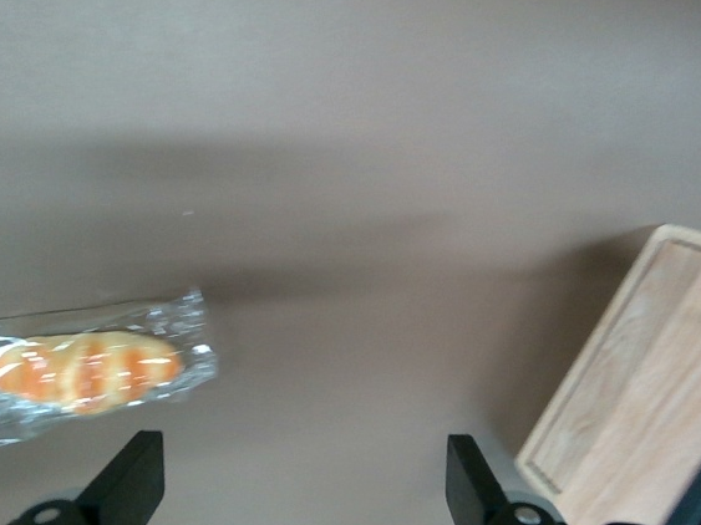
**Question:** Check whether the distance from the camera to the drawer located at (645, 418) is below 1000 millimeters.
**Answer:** Yep.

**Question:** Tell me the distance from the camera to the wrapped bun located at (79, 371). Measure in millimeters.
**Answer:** Looks like 369 millimeters.

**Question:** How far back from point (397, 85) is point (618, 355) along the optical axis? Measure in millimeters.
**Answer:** Around 146 millimeters, I think.

